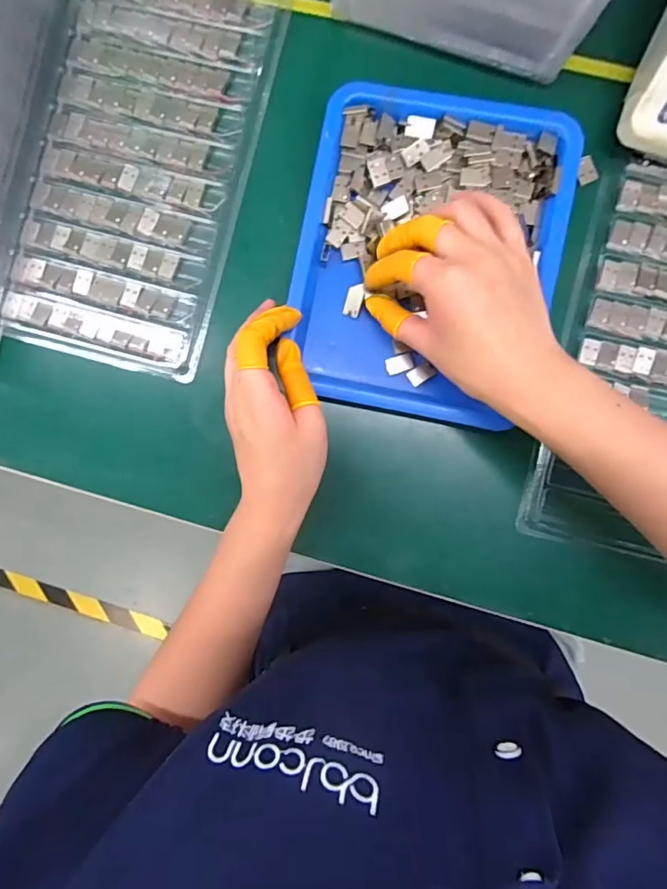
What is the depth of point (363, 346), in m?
0.32
